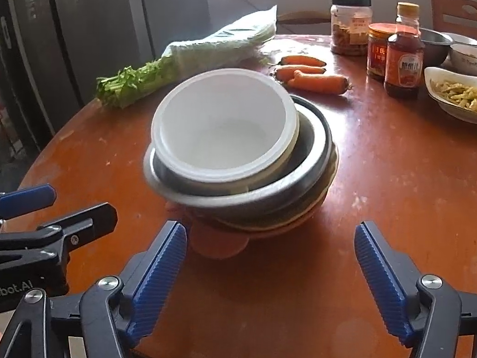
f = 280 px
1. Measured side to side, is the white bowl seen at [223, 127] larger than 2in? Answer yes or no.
Yes
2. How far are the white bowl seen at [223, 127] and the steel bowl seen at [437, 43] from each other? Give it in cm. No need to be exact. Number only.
50
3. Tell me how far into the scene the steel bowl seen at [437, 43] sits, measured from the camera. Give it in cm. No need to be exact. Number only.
49
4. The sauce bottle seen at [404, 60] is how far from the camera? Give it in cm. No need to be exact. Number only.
38
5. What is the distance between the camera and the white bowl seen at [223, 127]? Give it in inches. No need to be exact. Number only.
10
